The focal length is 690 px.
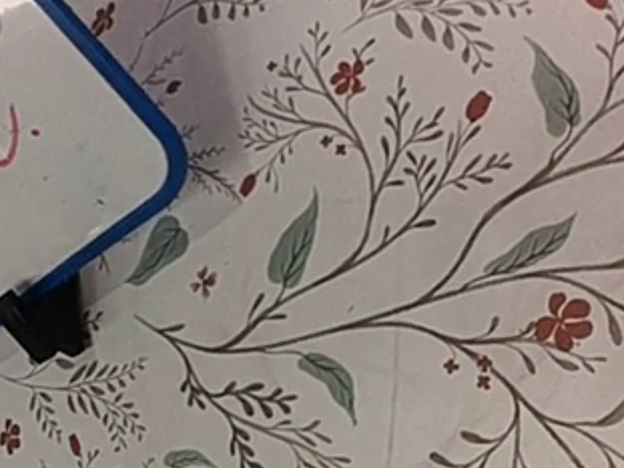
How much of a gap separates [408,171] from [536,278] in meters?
0.052

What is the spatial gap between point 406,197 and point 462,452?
0.252 feet

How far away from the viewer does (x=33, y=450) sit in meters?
0.274

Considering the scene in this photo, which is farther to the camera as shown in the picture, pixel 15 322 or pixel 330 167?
pixel 15 322

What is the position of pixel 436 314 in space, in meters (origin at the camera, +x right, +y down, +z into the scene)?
(0.036, 0.023, 0.195)

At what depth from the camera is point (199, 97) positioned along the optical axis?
0.260 metres

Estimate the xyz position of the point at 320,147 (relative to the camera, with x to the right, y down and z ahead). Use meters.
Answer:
(0.003, -0.029, 0.227)

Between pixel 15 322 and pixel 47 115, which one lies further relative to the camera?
pixel 15 322

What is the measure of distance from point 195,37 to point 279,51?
0.044 meters

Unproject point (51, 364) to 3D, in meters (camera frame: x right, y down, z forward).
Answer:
(-0.112, 0.055, 0.276)

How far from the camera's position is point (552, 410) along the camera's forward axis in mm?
172

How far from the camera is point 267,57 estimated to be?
0.246 m

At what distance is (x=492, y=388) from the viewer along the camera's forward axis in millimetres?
182

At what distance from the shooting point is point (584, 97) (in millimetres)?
184

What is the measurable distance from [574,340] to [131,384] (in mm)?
162

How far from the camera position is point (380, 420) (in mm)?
197

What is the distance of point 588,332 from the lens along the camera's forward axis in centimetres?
17.1

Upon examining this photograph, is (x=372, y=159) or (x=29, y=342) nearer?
(x=372, y=159)

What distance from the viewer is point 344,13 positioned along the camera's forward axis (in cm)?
23.3

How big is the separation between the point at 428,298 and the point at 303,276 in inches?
1.71

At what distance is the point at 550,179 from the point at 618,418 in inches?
2.65

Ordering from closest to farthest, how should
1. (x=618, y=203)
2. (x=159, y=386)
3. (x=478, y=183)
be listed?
(x=618, y=203) → (x=478, y=183) → (x=159, y=386)

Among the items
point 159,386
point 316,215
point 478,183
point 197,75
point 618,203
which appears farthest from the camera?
point 197,75
